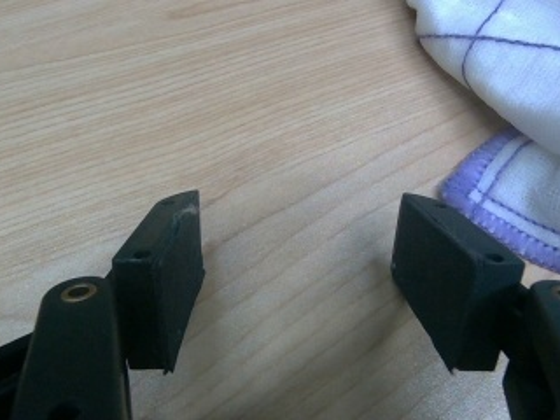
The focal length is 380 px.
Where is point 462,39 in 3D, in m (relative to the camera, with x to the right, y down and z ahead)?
(0.063, -0.059, 0.134)

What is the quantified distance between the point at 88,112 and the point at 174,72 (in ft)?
0.12

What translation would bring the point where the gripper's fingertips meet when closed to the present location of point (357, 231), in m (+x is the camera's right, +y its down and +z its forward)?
(0.018, -0.001, 0.000)

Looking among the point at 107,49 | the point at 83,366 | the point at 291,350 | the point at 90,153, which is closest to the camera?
the point at 83,366

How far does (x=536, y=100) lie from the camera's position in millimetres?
114

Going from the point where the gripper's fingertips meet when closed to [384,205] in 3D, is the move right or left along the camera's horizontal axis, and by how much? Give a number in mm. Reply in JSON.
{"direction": "right", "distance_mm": 27}

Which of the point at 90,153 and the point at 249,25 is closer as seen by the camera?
the point at 90,153

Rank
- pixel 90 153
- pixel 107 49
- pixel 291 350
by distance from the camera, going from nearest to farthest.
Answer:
pixel 291 350, pixel 90 153, pixel 107 49

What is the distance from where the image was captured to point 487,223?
0.376 ft

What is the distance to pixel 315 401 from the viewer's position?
9.2cm

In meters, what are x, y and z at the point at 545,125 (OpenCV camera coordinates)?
(0.076, -0.024, 0.111)

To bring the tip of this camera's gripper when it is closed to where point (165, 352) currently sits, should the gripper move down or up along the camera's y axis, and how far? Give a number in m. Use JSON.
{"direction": "down", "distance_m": 0.019}

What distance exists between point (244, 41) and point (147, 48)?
0.04 metres

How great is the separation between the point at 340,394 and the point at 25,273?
0.09m

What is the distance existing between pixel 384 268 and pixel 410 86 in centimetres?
7.5

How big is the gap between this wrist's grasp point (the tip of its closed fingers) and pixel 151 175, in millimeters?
51

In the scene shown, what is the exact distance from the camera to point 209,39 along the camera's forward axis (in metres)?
0.15

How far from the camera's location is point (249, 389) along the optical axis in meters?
0.09

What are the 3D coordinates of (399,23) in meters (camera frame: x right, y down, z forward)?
(0.051, -0.079, 0.163)

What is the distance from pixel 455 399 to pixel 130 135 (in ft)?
0.41

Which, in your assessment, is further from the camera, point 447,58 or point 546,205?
point 447,58

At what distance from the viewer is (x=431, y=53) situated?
5.74 inches

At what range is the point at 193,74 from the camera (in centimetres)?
14.4

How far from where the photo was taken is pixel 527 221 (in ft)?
0.37

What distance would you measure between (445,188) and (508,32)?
0.06m

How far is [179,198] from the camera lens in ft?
0.29
